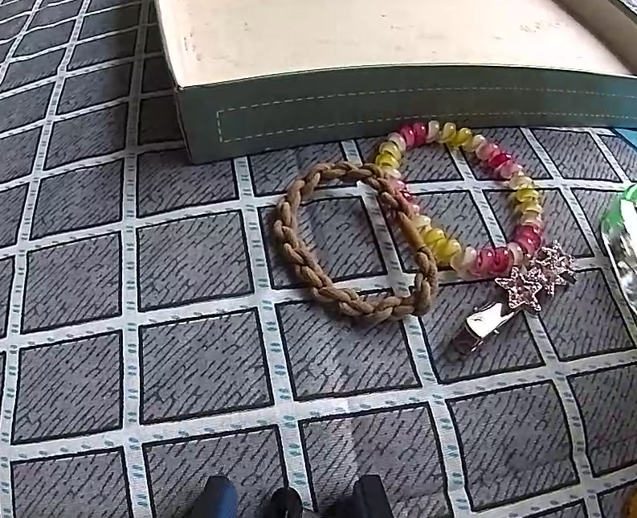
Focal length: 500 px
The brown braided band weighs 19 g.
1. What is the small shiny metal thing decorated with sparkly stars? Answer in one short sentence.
It looks like a hair clip with star decorations.
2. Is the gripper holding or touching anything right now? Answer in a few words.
No, nothing visible.
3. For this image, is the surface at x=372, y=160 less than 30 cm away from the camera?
Yes
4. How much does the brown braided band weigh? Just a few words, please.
19 g
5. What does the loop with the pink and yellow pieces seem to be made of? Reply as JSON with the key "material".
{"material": "plastic or glass beads"}
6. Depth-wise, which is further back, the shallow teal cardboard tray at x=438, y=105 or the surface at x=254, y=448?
The shallow teal cardboard tray at x=438, y=105
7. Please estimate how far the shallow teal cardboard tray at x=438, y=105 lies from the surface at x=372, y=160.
Roughly 3.7 cm
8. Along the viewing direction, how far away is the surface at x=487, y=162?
Roughly 19.3 cm
